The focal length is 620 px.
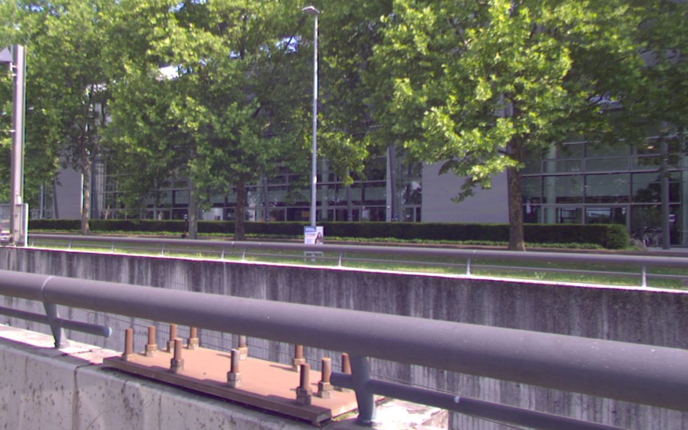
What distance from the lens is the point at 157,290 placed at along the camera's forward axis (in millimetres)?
13930

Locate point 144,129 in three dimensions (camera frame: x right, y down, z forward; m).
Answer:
(-9.29, -3.89, 27.88)

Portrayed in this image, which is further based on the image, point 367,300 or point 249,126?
point 249,126

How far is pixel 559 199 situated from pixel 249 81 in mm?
26772

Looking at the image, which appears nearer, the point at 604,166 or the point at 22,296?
the point at 22,296

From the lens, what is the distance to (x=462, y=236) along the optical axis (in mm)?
34259

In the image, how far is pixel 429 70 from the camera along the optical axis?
22.1 m

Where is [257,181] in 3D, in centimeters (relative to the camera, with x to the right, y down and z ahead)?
(-372, -140, 2630)

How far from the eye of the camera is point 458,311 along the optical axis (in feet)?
33.1

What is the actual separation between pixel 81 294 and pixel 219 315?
5063mm

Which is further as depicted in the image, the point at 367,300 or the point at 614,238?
the point at 614,238

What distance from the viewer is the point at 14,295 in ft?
57.0

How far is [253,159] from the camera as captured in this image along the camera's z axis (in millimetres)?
26048

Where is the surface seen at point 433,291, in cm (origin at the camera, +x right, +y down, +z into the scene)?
(140, 120, 1033)

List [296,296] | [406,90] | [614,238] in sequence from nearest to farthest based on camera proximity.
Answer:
[296,296] < [406,90] < [614,238]

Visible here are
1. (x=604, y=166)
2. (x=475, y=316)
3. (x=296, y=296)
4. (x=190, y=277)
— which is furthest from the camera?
(x=604, y=166)

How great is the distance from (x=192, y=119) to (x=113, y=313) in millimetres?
12564

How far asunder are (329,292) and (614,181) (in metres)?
41.6

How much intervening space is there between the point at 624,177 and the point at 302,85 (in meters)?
29.6

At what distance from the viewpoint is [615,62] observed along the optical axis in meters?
23.4

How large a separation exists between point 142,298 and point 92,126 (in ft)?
117

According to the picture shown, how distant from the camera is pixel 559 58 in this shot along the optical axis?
59.3 feet

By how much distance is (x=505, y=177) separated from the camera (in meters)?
18.1
